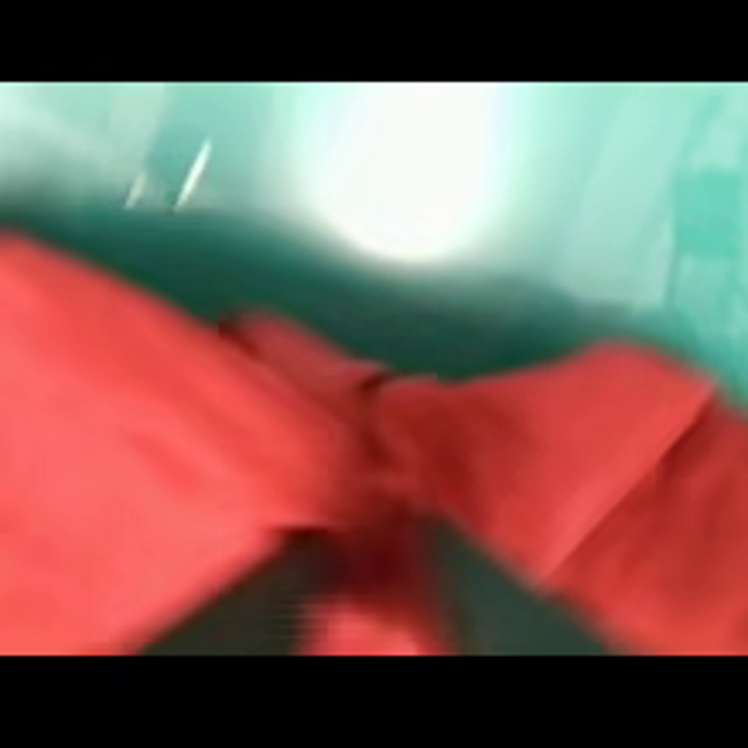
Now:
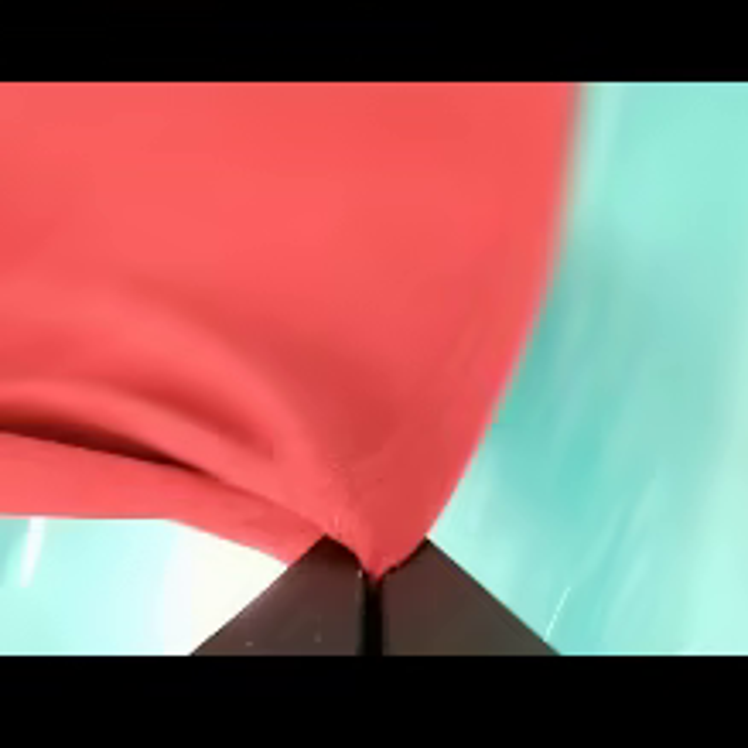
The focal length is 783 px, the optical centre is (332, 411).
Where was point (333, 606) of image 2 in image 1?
on the gripper
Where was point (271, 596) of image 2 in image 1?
on the gripper
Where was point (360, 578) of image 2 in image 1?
on the gripper
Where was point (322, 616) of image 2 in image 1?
on the gripper
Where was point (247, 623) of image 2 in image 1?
on the gripper
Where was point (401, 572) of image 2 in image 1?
on the gripper
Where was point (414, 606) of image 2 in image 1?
on the gripper
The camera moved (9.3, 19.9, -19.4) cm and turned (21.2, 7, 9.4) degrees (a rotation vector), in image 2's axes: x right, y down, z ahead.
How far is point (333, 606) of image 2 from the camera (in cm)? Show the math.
Match in image 1: it moves with the camera, so can't triangulate
Depth ~ 11.9 cm
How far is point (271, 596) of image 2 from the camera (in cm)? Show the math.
Match in image 1: it moves with the camera, so can't triangulate
Depth ~ 12.2 cm
